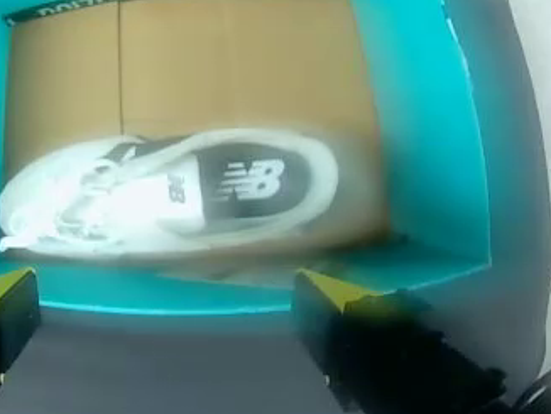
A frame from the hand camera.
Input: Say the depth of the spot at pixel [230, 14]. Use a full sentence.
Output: The range from the camera to the spot at pixel [230, 14] is 32.0 cm.
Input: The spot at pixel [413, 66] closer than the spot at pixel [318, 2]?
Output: yep
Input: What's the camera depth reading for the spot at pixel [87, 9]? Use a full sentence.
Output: The spot at pixel [87, 9] has a depth from the camera of 29.9 cm.
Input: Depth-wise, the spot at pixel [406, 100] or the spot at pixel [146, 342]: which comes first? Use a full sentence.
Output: Out of the spot at pixel [406, 100] and the spot at pixel [146, 342], closest to the camera is the spot at pixel [406, 100].
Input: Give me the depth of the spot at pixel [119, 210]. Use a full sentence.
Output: In this image, the depth of the spot at pixel [119, 210] is roughly 22.7 cm.
